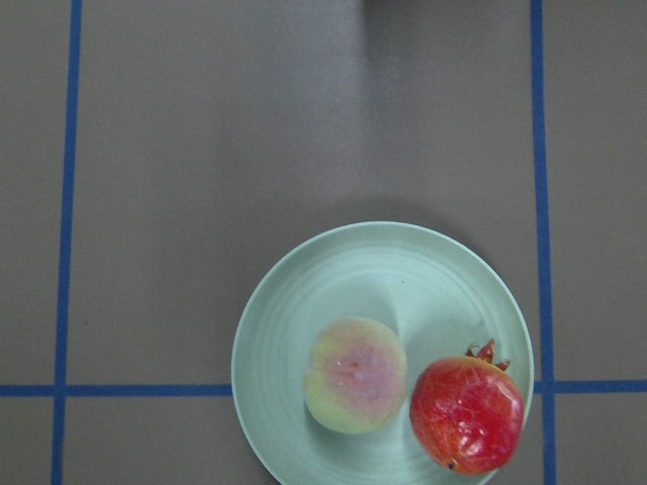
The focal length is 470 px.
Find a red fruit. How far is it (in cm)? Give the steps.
Location: (466, 413)
Edge pixels: (416, 435), (520, 392)
Apparent size = √((520 − 416)² + (435 − 392)²) = 113 px
Physical size ≈ 7.4 cm
Distance from the camera = focal length × physical size ÷ apparent size = 470 × 7.4 ÷ 113 = 30.8 cm
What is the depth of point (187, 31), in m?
0.41
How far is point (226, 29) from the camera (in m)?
0.41
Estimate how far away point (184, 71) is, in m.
0.41
